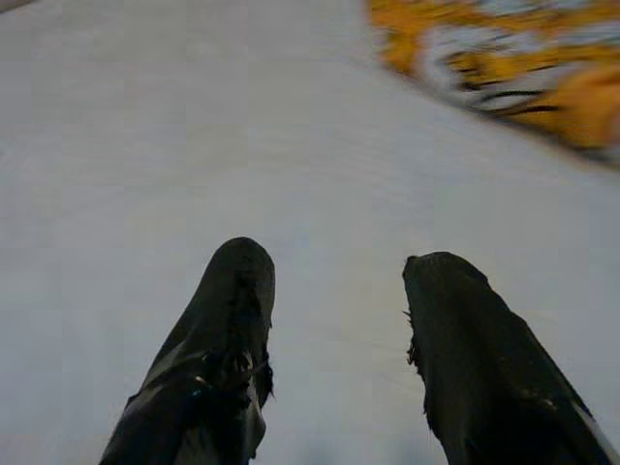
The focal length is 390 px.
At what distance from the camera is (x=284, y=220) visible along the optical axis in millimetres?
341

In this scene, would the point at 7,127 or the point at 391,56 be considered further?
the point at 391,56

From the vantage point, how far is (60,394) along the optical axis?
23.6 cm

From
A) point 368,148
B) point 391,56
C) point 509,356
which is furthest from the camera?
point 391,56

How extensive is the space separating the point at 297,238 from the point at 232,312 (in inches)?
10.04

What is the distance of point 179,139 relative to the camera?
43.5 cm

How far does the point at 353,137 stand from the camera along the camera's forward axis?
439 mm

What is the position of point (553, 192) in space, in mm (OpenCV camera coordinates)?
(231, -38, 367)

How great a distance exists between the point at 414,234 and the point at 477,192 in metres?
0.09

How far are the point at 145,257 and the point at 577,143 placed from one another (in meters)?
0.44

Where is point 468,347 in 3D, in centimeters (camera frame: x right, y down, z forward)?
(2.7, 2.0, 6.7)

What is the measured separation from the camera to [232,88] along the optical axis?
0.53 meters

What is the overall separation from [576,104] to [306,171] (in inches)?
11.14

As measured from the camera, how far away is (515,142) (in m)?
0.43

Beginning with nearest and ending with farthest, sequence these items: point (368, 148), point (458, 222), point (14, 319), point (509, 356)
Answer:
point (509, 356) → point (14, 319) → point (458, 222) → point (368, 148)

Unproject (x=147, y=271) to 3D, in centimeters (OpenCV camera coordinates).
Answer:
(-12.4, 3.0, 29.8)

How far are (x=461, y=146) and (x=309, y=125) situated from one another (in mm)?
172

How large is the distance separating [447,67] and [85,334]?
1.584 feet

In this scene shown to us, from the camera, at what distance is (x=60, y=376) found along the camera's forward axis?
243 mm

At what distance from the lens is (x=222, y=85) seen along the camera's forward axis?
53.7 cm

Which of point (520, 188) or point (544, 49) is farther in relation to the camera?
point (544, 49)

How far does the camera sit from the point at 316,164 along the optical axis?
1.319 feet

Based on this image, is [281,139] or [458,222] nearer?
[458,222]
